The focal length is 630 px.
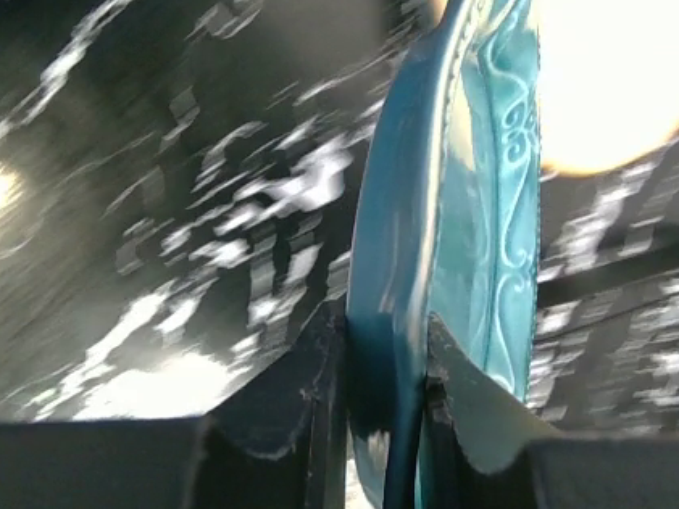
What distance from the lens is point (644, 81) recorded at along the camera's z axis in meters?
0.375

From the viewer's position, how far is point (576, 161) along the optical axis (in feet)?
1.129

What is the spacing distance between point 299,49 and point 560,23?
0.160m

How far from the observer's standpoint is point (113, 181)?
30.1cm

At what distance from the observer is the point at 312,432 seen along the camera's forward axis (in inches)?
3.17

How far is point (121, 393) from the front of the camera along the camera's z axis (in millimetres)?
307

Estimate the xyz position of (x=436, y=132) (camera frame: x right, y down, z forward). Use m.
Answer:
(0.018, -0.023, 0.118)

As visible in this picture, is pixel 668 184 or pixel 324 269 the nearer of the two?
pixel 324 269

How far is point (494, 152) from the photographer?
175 mm

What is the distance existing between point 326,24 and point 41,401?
0.230 meters

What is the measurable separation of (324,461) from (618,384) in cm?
38.9

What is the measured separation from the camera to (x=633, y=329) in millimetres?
420

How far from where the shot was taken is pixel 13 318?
290mm

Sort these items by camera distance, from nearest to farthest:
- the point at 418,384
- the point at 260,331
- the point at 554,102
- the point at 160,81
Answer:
the point at 418,384
the point at 160,81
the point at 260,331
the point at 554,102

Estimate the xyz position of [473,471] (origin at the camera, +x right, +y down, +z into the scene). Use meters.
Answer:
(0.013, 0.021, 0.060)

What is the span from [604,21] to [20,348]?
0.366 meters

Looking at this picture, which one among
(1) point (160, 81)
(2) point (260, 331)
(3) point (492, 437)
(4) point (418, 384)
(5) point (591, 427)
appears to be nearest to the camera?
(3) point (492, 437)

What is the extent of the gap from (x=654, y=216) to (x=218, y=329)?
1.000 feet

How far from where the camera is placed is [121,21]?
299mm

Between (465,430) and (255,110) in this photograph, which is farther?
(255,110)

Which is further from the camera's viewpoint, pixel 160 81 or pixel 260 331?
pixel 260 331

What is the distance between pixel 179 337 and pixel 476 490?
0.896 feet

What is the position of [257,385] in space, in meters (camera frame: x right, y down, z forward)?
(-0.012, 0.020, 0.097)
